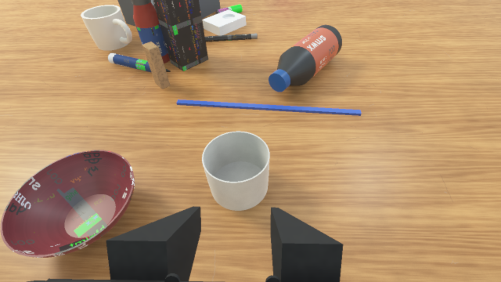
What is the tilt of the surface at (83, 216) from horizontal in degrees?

Approximately 0°.

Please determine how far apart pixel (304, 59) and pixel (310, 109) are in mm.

Approximately 74 mm.

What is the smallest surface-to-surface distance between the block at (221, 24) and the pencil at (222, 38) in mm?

Approximately 16 mm.

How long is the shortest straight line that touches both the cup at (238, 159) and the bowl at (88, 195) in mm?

Approximately 67 mm.

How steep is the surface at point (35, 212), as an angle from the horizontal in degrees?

Approximately 49°.

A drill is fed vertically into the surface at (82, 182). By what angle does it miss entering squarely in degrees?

Approximately 44°.

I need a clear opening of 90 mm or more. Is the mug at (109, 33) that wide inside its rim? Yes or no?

No.

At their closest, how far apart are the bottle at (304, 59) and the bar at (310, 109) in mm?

Approximately 20 mm.

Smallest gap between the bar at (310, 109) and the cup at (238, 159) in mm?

Approximately 102 mm.

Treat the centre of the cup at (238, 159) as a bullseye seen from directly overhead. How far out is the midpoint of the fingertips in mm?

Approximately 95 mm.

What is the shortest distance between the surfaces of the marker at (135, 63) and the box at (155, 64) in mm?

Approximately 13 mm.

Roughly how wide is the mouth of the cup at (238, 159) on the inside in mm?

Approximately 64 mm.

